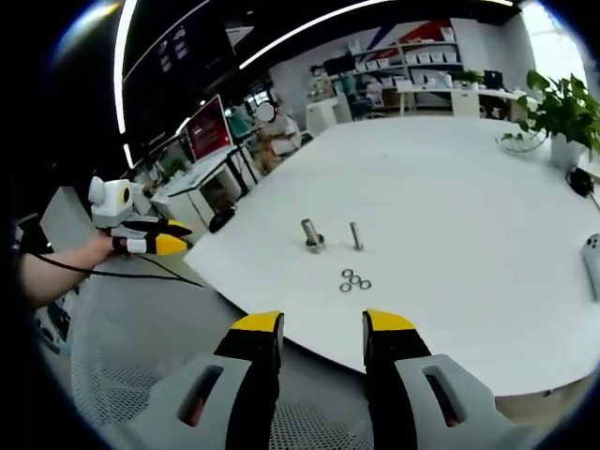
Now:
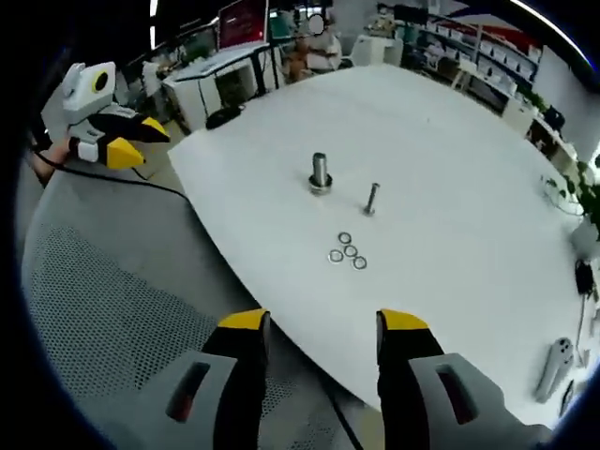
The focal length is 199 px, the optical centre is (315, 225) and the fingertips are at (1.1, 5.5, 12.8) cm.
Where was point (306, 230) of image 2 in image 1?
[315, 278]
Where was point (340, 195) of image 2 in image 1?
[333, 244]
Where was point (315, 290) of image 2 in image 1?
[338, 316]
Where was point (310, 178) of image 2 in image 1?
[307, 242]
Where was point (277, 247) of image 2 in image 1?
[297, 297]
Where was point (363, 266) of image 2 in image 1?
[368, 286]
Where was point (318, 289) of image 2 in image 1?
[340, 315]
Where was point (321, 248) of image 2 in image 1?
[331, 286]
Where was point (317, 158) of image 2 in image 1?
[304, 224]
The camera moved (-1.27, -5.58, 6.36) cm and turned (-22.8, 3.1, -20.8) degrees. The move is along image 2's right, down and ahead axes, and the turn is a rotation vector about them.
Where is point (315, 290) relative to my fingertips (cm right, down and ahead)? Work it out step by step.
Same point in image 1: (338, 316)
Lens distortion: too large to triangulate
Depth ≈ 22.9 cm
Right of the camera ≈ 0.0 cm
Down from the camera ≈ 7.8 cm
From the fingertips = (right, down, depth) − fingertips = (0.0, 7.8, 22.9) − (1.1, 5.5, 12.8) = (-1.1, 2.3, 10.1) cm
If I closed now, would that point be between the fingertips? no
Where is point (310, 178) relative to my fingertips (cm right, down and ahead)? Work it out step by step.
Same point in image 1: (307, 242)
Lens distortion: small
With the camera's turn undone = (307, 242) rotated by (22.8, -3.1, 20.8) degrees = (305, 156)
Shift in y = 156 − 178 = -22 px
Pixels from centre = 156 − 225 = -69 px
Depth = (focal length × move down − pixels from centre × move ahead) ÷ shift = (199 × (-5.58) − (-69) × 6.36) ÷ (-22) = (-1110.42 − (-438.84)) ÷ (-22) = -671.58 ÷ (-22) = 30.5 cm
Right of the camera = (x − centre x) × depth ÷ focal length = (310 − 315) × 30.5 ÷ 199 = -0.8 cm
Down from the camera = (y − centre y) × depth ÷ focal length = (178 − 225) × 30.5 ÷ 199 = -7.2 cm
From the fingertips = (right, down, depth) − fingertips = (-0.8, -7.2, 30.5) − (1.1, 5.5, 12.8) = (-1.9, -12.7, 17.7) cm
If I closed now, would that point be between the fingertips? no
